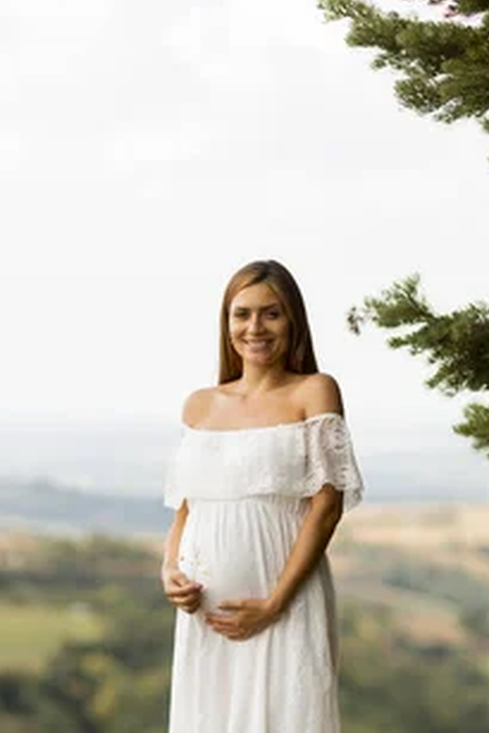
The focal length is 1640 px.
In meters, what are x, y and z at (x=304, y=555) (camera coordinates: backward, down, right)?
(-4.75, 0.55, 0.17)

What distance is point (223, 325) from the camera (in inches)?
203

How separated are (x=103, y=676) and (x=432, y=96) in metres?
22.9

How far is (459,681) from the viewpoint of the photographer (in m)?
27.1

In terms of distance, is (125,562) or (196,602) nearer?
(196,602)

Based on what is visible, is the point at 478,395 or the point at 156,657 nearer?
the point at 478,395

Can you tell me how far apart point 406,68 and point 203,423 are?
125cm

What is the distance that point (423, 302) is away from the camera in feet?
16.6

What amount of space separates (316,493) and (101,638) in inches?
919

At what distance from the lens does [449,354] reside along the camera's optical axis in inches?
199

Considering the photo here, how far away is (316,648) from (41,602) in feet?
81.1

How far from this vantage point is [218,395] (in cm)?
510

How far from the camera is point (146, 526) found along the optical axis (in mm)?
23368

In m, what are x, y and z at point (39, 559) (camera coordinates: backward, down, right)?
(-29.67, 3.54, -3.75)

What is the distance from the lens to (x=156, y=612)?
28779 millimetres

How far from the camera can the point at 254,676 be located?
477 cm

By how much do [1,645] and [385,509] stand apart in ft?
22.7

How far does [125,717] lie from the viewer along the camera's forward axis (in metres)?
26.1

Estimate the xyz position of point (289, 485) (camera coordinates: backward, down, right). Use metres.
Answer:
(-4.84, 0.35, 0.13)

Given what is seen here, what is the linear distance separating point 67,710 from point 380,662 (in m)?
5.28

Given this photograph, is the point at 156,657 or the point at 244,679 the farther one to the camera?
the point at 156,657
